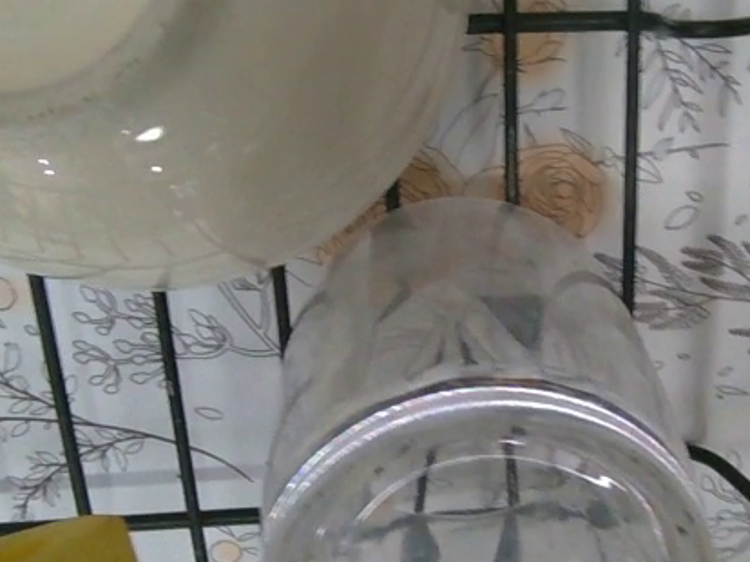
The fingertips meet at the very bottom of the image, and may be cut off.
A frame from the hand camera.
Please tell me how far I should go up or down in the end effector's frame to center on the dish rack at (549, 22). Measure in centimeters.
Up 5.5 cm.
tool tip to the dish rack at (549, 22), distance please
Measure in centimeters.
Roughly 12.0 cm.
